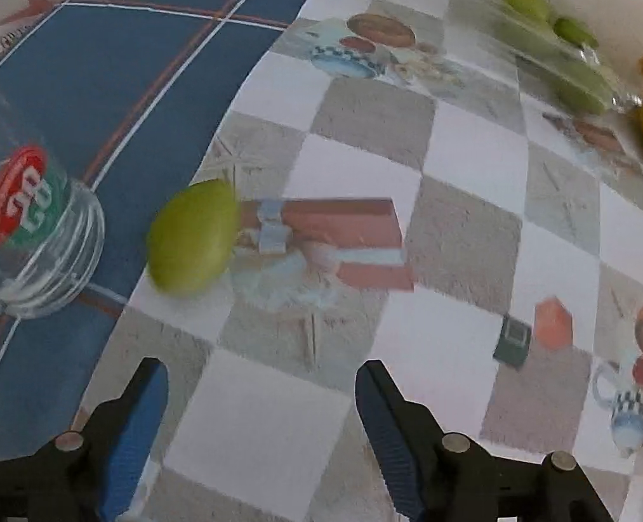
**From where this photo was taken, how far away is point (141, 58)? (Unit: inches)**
Estimated at 9.5 in.

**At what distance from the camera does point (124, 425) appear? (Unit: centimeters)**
Roughly 7.5 cm from the viewpoint.

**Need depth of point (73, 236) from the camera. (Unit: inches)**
It's 6.3 in away.

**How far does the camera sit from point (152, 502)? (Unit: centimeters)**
That's 14.0 cm.

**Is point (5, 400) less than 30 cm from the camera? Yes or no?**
Yes

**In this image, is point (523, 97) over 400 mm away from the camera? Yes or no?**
No

